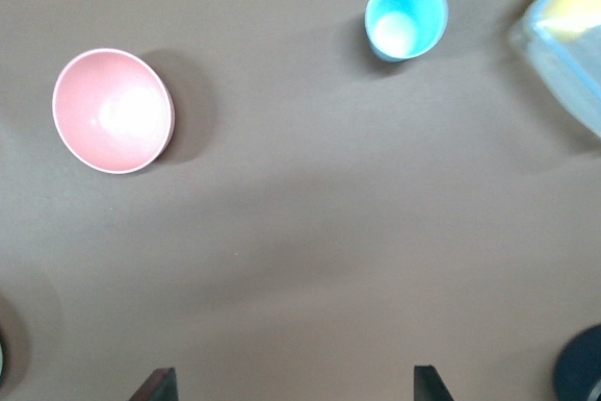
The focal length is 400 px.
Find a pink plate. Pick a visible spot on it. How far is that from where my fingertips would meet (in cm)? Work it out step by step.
Where the fingertips would meet: at (297, 372), depth ≈ 16.4 cm
Pink plate: at (111, 103), depth ≈ 49.1 cm
Forward = object depth - fingertip depth = 49.1 - 16.4 = 32.7 cm
Right of the fingertips ≈ -25.0 cm
Down from the fingertips ≈ -20.9 cm
Distance = √(forward² + right² + down²) = √(32.7² + (-25.0)² + (-20.9)²) = 46.2 cm
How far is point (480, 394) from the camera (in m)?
0.56
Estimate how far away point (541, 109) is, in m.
0.48
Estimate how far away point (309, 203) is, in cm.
51.7
